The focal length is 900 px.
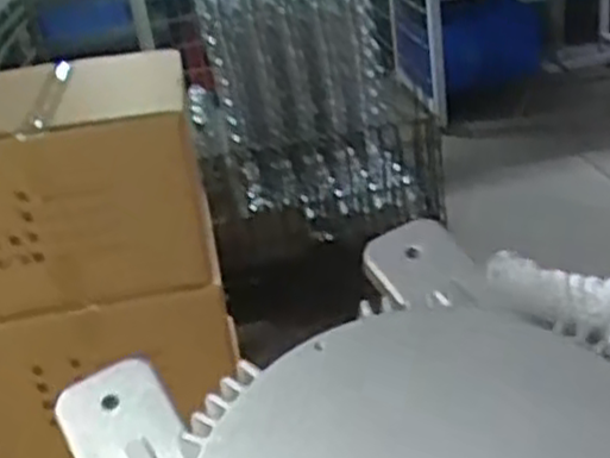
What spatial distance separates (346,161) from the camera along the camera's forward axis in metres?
2.675

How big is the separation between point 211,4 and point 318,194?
625 millimetres

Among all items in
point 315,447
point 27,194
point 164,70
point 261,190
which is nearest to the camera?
point 315,447

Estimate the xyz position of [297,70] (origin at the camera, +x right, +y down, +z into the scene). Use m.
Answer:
(-0.021, -0.475, 2.697)

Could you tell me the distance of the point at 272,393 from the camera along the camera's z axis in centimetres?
31.2

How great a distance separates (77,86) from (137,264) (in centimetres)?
40.0

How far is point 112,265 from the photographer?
1.338 meters

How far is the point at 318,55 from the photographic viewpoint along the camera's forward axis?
269.8 cm

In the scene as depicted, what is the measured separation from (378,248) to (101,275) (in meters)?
1.007

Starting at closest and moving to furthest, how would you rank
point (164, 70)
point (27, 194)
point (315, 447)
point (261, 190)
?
point (315, 447), point (27, 194), point (164, 70), point (261, 190)

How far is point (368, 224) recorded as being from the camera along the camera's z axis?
2.610 meters

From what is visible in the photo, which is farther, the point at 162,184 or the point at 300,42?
the point at 300,42

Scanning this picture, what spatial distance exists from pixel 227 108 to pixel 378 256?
2.548 metres

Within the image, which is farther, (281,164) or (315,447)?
(281,164)

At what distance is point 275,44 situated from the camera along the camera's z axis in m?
2.641

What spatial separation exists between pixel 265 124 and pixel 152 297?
1565 millimetres

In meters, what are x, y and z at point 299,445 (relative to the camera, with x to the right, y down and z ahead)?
(-0.002, 0.073, 0.303)

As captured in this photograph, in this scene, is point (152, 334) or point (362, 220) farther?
point (362, 220)

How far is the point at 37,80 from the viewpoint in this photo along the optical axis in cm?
158.2

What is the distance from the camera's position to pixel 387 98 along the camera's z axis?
2.941m

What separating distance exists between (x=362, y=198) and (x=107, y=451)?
227.6 centimetres

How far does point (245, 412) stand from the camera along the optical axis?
306 millimetres

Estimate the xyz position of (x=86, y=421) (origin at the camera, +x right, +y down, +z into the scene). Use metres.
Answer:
(-0.082, 0.072, 0.339)
